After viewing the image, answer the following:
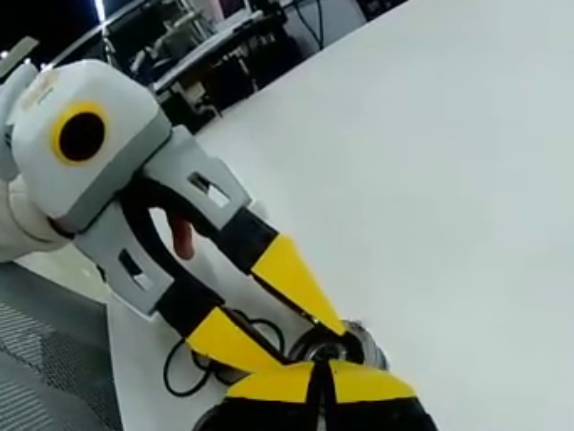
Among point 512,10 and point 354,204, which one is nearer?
point 354,204

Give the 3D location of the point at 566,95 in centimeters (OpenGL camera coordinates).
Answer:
(20.7, 8.7, -19.4)

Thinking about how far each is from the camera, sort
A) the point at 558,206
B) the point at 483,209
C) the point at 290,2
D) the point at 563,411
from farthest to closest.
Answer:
the point at 290,2
the point at 483,209
the point at 558,206
the point at 563,411

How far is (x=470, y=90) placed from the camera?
10.44 inches

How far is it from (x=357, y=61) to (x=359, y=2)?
1.678 meters

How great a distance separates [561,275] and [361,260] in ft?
0.354

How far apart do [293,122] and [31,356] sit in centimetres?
35.9

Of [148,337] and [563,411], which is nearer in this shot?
[563,411]

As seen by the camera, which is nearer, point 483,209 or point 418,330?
point 418,330

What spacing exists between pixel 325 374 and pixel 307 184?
0.641 ft

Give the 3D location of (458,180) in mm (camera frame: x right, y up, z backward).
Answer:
(104, 20, -198)

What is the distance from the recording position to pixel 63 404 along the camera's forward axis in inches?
7.87

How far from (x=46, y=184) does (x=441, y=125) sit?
0.852 feet

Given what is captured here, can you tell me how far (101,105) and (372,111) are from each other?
0.253 m

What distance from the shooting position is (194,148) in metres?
0.174

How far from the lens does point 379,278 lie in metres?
0.179

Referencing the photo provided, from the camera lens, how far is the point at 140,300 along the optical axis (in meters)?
0.148

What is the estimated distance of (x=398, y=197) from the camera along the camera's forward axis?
21.6 cm

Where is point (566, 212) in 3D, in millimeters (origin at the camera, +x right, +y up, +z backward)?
(139, -1, -139)

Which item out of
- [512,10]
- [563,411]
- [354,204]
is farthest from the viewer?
[512,10]

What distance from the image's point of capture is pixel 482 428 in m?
0.099

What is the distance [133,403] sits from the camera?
0.639ft

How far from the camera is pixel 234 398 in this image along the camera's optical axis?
82 mm
